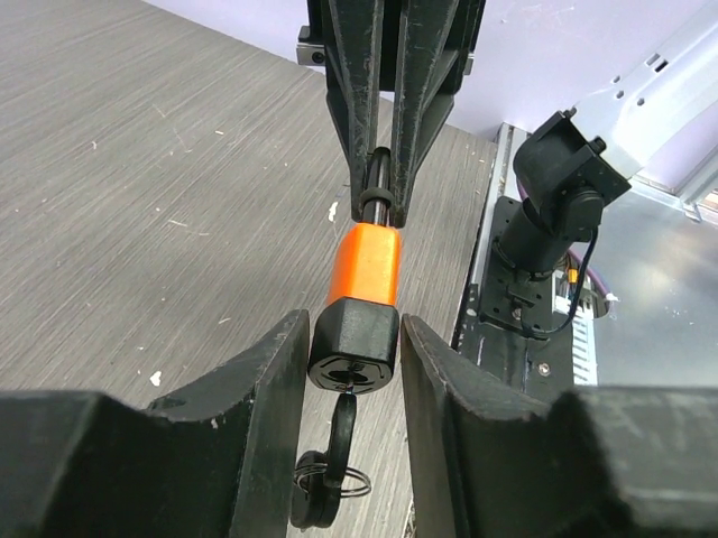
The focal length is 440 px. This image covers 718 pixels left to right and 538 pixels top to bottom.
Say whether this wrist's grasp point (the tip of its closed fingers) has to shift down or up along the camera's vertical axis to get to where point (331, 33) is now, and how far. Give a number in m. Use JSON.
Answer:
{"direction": "up", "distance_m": 0.114}

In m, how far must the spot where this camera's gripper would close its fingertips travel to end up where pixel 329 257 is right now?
0.266

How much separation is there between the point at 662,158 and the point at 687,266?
199mm

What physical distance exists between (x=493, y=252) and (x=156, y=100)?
421mm

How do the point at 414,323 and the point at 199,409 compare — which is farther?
the point at 414,323

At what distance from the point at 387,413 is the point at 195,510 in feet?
0.921

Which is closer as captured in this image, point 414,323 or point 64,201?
point 414,323

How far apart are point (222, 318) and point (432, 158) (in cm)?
35.5

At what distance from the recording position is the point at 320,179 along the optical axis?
486 millimetres

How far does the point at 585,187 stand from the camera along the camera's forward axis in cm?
35.3

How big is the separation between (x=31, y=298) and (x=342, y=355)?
12.21 inches

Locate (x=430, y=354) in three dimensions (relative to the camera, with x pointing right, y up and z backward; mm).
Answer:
(16, -19, -102)

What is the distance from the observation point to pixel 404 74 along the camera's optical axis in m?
0.144

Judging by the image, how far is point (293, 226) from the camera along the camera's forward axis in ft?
1.401

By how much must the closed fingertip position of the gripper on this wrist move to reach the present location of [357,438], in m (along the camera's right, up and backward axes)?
(0.001, -0.100, -0.156)

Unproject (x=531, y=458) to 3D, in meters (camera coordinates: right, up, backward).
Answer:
(0.018, -0.020, -0.046)

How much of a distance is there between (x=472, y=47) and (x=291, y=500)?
0.629 feet

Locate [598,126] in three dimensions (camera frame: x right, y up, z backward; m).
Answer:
(0.187, 0.113, -0.341)

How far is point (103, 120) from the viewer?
0.465m

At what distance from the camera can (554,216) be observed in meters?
0.378

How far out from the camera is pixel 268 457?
0.083 meters

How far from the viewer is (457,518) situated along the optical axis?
73 mm

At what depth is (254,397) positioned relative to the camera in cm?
7.6

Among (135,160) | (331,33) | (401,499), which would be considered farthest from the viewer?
(135,160)

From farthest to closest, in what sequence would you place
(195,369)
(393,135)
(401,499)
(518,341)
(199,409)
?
(518,341) → (195,369) → (401,499) → (393,135) → (199,409)

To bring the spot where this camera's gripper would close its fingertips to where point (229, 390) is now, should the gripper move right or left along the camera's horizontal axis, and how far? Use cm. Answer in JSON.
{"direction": "left", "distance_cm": 2.1}

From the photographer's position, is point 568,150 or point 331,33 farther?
point 568,150
